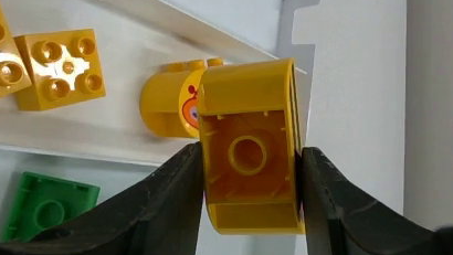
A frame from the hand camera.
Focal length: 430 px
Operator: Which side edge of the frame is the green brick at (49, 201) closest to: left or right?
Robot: left
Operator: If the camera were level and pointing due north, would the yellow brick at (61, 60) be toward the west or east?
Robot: west
